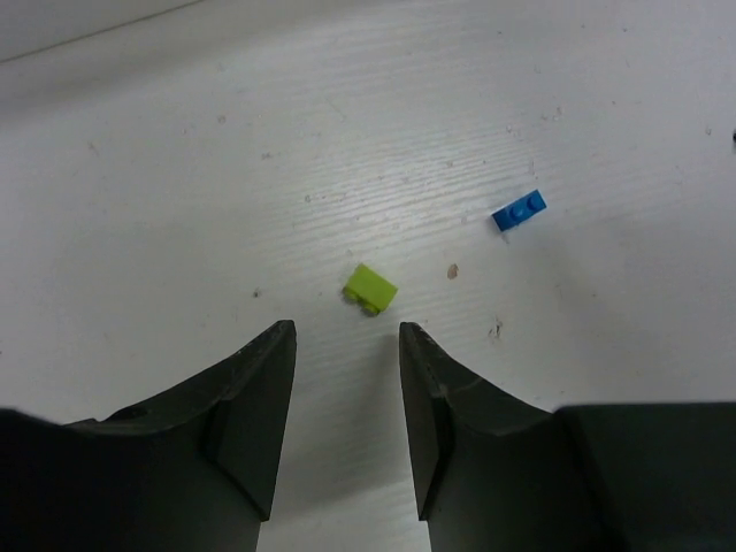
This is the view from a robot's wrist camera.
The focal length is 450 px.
### To move the blue brick at pixel column 524, row 207 toward the middle of the image, do I slide it right or left?
Left.

### Which way do you tap the yellow-green brick at pixel column 366, row 288, right or left in this view, to close the gap between it and the blue brick at pixel column 524, row 207?
Right.

